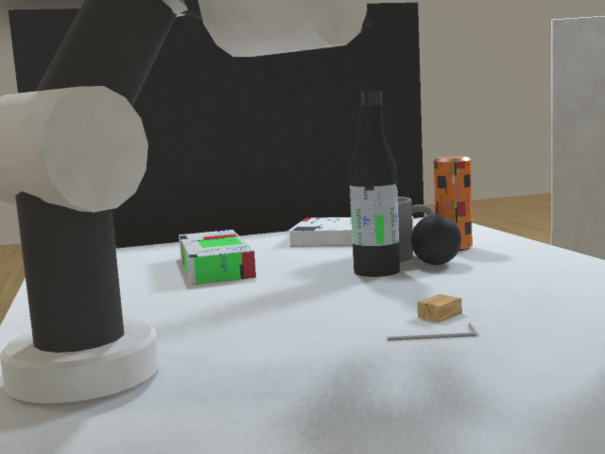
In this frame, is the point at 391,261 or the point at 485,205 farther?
the point at 485,205

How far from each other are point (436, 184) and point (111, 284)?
578mm

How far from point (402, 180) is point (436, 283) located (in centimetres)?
62.4

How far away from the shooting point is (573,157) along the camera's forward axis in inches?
65.49

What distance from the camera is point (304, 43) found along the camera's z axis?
565 millimetres

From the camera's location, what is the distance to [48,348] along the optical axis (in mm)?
567

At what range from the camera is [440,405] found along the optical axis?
1.672 ft

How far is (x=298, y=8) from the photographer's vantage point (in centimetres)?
52.9

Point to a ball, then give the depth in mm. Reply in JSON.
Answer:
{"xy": [436, 239], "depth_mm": 914}

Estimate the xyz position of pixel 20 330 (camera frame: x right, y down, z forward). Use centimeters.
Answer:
(-29.9, 11.0, 75.5)

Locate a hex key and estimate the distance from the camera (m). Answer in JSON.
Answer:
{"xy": [436, 335], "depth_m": 0.655}

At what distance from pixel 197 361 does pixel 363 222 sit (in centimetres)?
34.0

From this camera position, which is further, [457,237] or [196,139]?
[196,139]

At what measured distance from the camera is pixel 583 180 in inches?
65.74

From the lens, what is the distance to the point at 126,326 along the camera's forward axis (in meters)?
0.62

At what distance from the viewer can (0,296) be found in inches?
138.06

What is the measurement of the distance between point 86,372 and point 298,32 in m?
0.31

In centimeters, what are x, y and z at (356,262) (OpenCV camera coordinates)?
(7.0, 4.6, 91.5)

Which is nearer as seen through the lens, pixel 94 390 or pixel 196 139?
pixel 94 390
